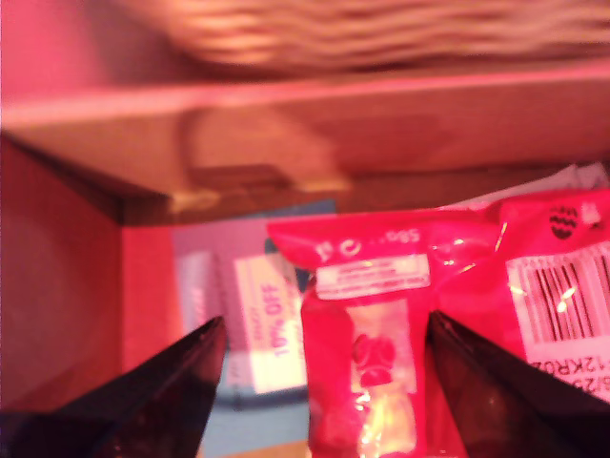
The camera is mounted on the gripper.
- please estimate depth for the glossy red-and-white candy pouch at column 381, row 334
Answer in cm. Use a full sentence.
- From the viewpoint of this photo, the glossy red-and-white candy pouch at column 381, row 334 is 12.7 cm away.
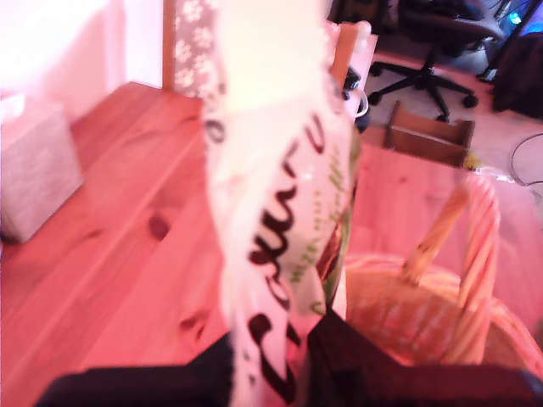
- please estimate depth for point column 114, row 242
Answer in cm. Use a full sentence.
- From the viewpoint of this photo, point column 114, row 242 is 47.0 cm away.
